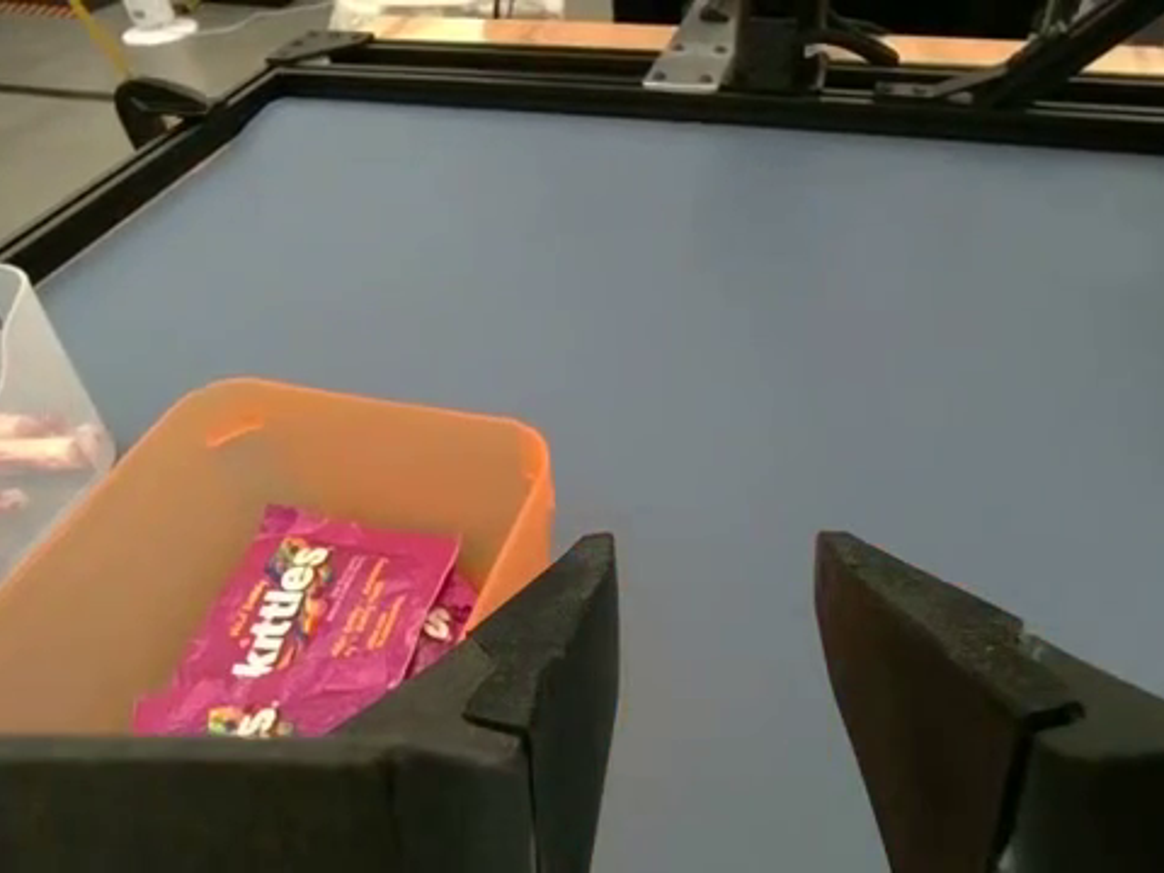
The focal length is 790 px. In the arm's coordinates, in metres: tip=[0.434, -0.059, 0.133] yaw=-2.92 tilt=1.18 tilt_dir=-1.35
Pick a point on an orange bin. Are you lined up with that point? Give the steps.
Orange bin: at (69, 643)
Where the gripper would land if lowered vertically: below the picture
Error right in the picture: about -0.170 m
Error up in the picture: about 0.054 m
Picture right, in the arm's axes = (cos(yaw), sin(yaw)) = (cos(-2.92), sin(-2.92)) = (-0.976, -0.220)
Picture up, in the arm's axes = (-sin(yaw), cos(yaw)) = (0.220, -0.976)
Move = error right * picture right + error up * picture up = -0.170 * (-0.976, -0.220) + 0.054 * (0.220, -0.976) = (0.178, -0.015) m
Target = tip + move = (0.434, -0.059) + (0.178, -0.015) = (0.612, -0.074) m
Distance to move = sqrt(0.178^2 + (-0.015)^2) = 0.179 m
Lined up (within 0.02 m)? 0.179 >= 0.02, so no
